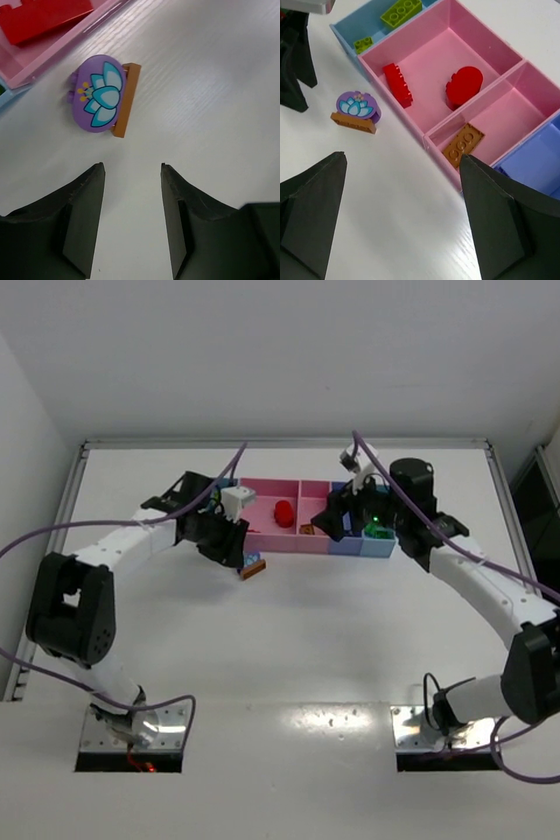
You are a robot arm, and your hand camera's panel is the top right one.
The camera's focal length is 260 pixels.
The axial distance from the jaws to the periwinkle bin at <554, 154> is twelve centimetres.
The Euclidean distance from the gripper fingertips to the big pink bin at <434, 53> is thirty-two centimetres.
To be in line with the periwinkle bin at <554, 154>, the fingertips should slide twenty centimetres to the right.
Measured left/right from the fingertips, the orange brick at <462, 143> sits eight centimetres to the right.
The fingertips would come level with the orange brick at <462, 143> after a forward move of fourteen centimetres.
